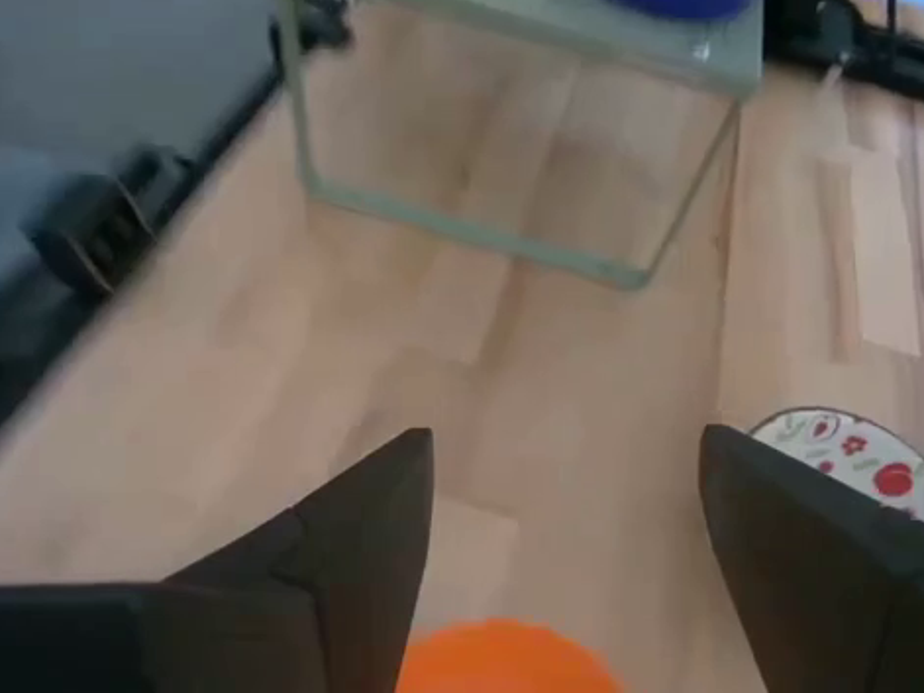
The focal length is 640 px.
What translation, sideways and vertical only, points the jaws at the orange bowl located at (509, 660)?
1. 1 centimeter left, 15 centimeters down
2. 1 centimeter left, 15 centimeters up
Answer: 1
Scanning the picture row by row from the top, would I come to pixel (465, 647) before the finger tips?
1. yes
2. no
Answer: 2
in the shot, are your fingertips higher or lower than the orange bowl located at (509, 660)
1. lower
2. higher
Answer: 2
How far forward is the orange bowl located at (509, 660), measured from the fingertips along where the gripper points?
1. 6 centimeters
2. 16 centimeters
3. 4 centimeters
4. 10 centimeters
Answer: 4
